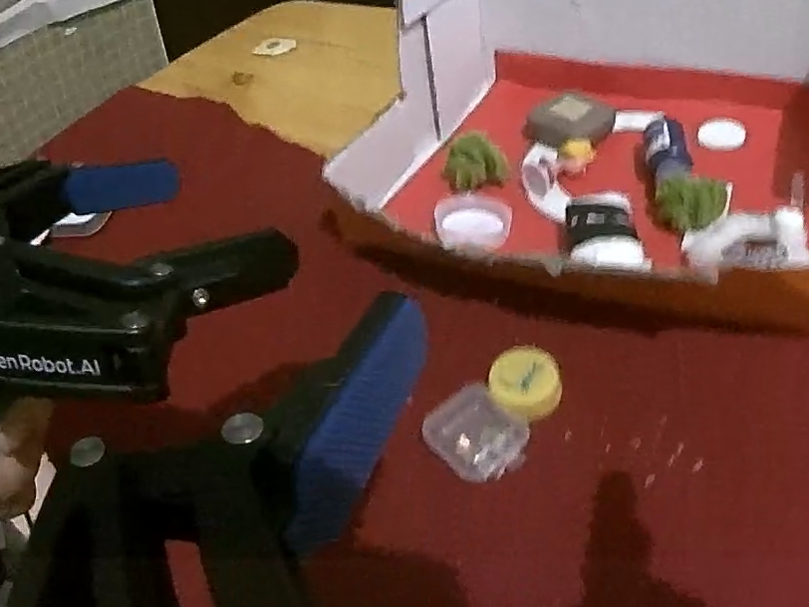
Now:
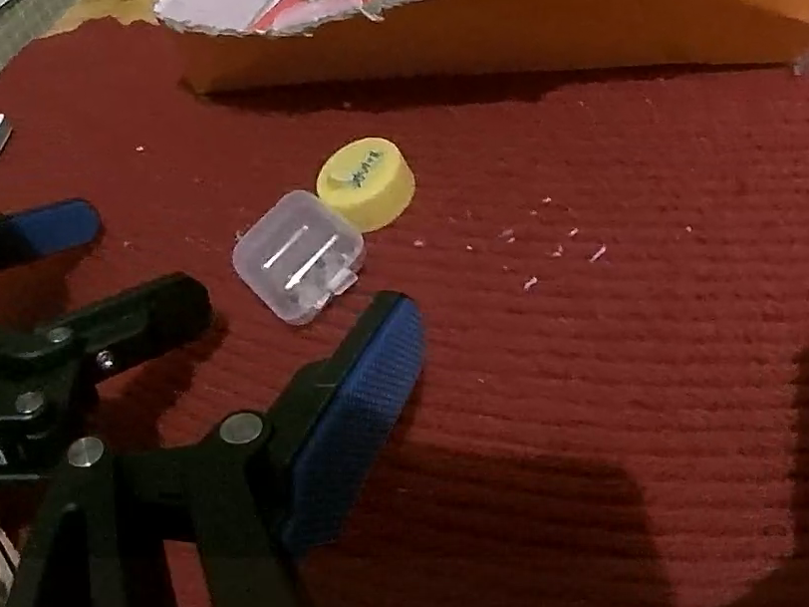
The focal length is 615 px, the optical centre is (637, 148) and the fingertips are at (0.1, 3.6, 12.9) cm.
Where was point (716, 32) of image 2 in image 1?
[798, 316]
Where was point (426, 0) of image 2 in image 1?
[592, 274]
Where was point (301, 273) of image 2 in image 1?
[484, 451]
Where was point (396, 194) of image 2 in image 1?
[552, 399]
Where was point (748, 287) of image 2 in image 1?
[796, 504]
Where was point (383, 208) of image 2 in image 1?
[542, 408]
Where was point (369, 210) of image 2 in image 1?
[532, 408]
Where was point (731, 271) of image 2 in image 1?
[786, 492]
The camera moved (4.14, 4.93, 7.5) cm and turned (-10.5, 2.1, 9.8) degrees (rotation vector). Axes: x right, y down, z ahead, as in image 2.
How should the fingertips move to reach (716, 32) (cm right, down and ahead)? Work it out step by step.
Match in image 1: (798, 316)
Lens distortion: too large to triangulate
Estimated depth ≈ 18.8 cm
Right of the camera = (x - centre x) * depth / focal length = (716 - 637) * 18.8 / 615 = 2.4 cm
Down from the camera = (y - centre y) * depth / focal length = (32 - 148) * 18.8 / 615 = -3.5 cm
Offset = (right, down, depth) - fingertips = (2.4, -3.5, 18.8) - (0.1, 3.6, 12.9) = (2.3, -7.1, 5.9) cm
If I closed now, would that point be between the fingertips? no
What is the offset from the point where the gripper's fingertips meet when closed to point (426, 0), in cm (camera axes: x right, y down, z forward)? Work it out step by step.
Match in image 1: (592, 274)
Lens distortion: significant, but it mostly cancels in the depth
Corrected for the turn = (592, 274) rotated by (10.5, -2.1, -9.8) degrees = (583, 168)
Shift in y = 168 - 0 = 168 px
Pixels from centre = 168 - 148 = 20 px
Depth = (focal length * move down - pixels from centre * move ahead) / shift = (615 * 4.93 - 20 * 7.5) / 168 = (3031.95 - 150) / 168 = 2881.95 / 168 = 17.2 cm
Right of the camera ≈ -6.2 cm
Down from the camera ≈ -4.4 cm
Offset = (right, down, depth) - fingertips = (-6.2, -4.4, 17.2) - (0.1, 3.6, 12.9) = (-6.3, -8.0, 4.3) cm
If I closed now, would that point be between the fingertips? no
